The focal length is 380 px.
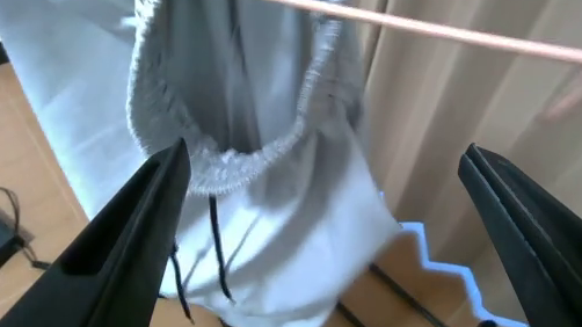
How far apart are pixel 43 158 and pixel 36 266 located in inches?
19.43

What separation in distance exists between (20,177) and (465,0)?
1666 mm

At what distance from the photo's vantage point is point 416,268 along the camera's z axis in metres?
1.08

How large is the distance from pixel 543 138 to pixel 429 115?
23.9 cm

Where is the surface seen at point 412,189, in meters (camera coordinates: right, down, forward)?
(0.346, 0.075, 1.061)

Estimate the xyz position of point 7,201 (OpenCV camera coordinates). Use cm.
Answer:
(-108.2, 14.4, 145.3)

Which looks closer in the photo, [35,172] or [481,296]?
[481,296]

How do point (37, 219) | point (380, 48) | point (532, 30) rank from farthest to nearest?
point (37, 219) → point (380, 48) → point (532, 30)

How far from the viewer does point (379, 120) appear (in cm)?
99.6

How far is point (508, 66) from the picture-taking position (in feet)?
2.21

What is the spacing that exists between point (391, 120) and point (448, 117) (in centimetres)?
15.8

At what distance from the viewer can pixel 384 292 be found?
1.05 meters

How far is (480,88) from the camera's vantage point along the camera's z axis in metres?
0.74

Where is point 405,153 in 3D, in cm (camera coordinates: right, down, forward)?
(30.6, -2.5, 100.1)

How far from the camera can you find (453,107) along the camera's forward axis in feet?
2.67

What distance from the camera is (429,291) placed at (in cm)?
104.2

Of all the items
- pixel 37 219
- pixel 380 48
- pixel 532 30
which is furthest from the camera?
pixel 37 219

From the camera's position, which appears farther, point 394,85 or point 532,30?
point 394,85

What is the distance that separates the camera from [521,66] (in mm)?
659

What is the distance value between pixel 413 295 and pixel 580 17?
0.77 m

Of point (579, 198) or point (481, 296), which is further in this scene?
point (481, 296)

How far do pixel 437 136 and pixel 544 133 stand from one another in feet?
0.76

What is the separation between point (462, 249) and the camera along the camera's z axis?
1040mm
